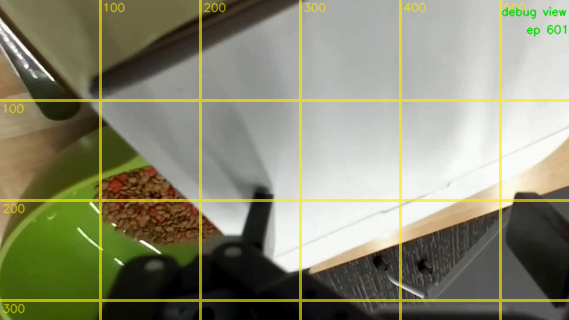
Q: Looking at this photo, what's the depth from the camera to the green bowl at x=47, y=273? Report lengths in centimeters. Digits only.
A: 27.7
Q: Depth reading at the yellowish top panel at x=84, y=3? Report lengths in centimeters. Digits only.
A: 9.3
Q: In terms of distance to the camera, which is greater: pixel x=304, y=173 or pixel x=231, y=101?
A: pixel x=304, y=173
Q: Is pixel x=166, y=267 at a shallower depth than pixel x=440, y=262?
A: yes
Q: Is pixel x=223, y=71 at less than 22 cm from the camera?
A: yes
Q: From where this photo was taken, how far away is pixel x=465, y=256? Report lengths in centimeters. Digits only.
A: 173.7
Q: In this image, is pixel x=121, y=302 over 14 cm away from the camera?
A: no
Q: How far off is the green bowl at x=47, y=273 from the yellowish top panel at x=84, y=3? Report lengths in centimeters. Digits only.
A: 23.4
